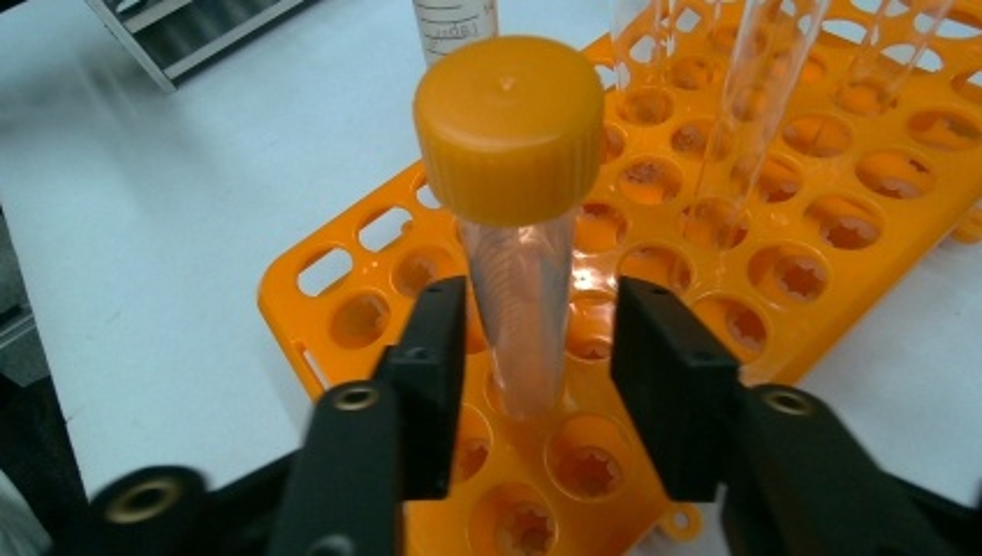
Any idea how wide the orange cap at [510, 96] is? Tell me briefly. roughly 1.7 cm
